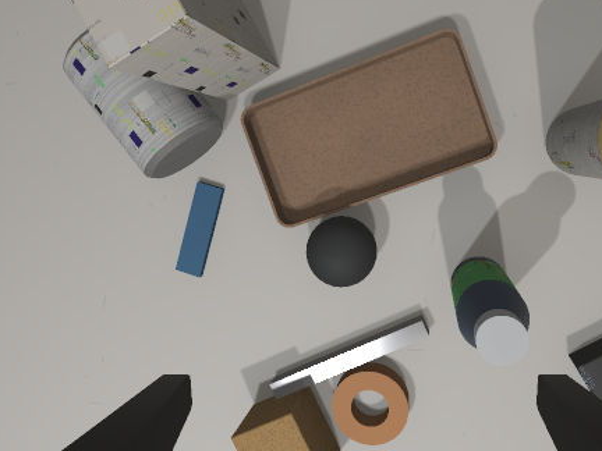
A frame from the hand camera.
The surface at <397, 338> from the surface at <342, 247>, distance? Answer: About 10.0cm.
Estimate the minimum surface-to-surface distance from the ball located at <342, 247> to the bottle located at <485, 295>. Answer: About 6.3cm.
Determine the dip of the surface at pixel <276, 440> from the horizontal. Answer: About 0°.
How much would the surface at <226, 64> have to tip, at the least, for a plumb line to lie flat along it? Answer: About 0°.
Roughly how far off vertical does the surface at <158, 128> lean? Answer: About 80°.
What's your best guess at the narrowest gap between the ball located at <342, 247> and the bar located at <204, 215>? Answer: About 9.1cm.
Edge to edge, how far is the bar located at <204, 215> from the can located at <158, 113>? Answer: About 1.5cm.
